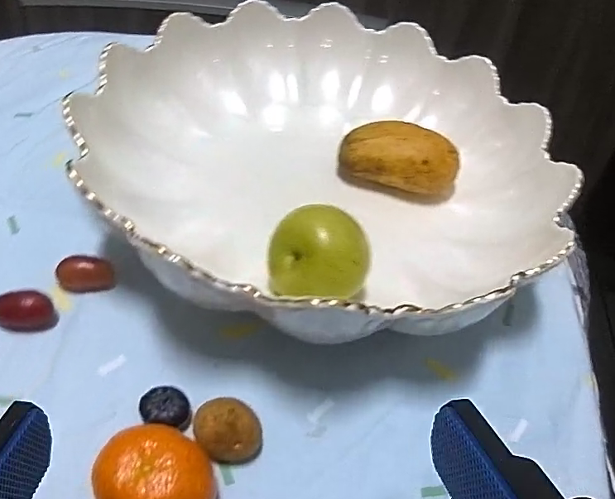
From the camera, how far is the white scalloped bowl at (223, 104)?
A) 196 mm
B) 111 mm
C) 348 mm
C) 348 mm
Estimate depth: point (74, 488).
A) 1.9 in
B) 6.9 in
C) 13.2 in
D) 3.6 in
B) 6.9 in
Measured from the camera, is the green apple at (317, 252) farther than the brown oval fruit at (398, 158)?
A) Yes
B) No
B) No
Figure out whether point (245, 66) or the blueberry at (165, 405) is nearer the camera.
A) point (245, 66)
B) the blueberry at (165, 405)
B) the blueberry at (165, 405)
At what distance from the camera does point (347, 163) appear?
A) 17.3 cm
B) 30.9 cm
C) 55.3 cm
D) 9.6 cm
B) 30.9 cm
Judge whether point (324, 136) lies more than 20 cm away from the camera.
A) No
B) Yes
B) Yes
